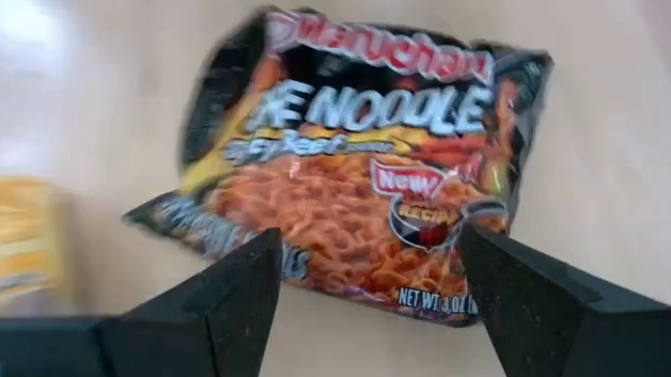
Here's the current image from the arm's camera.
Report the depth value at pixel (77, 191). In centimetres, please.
16cm
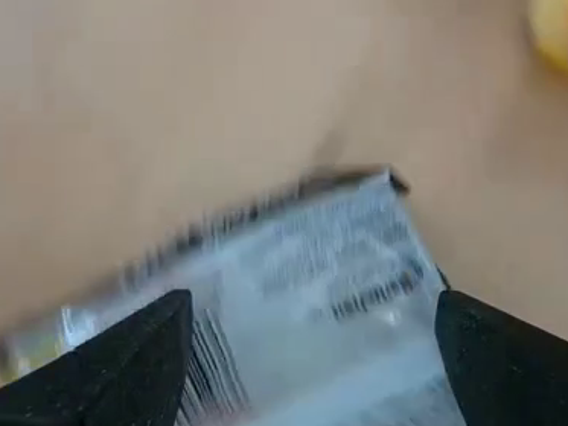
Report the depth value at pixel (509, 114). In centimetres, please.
15cm
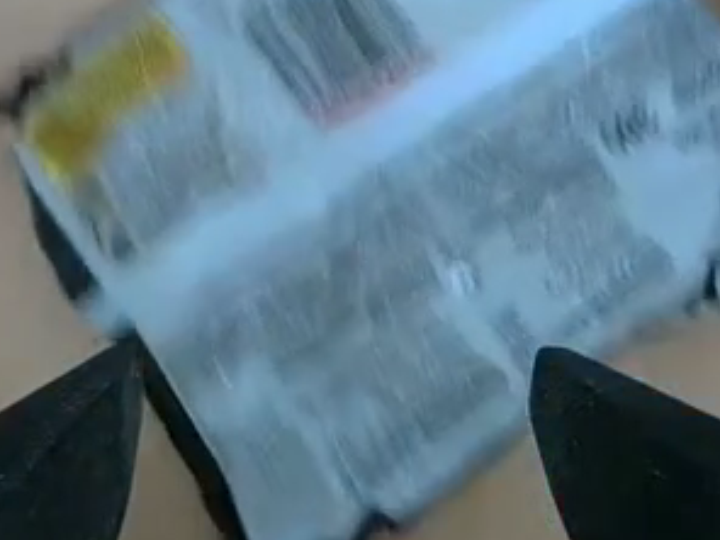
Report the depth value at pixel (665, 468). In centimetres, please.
8cm
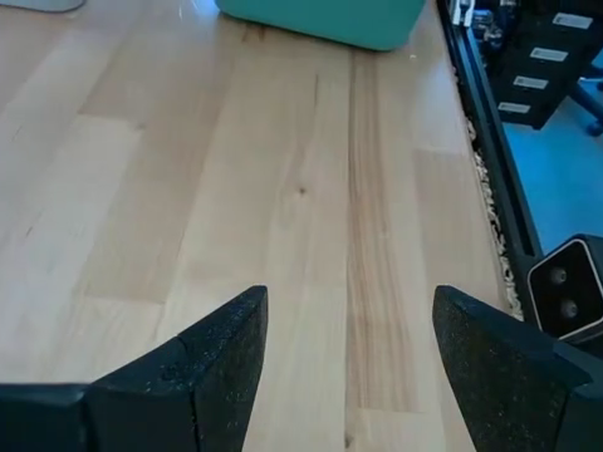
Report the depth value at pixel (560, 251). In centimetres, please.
20cm
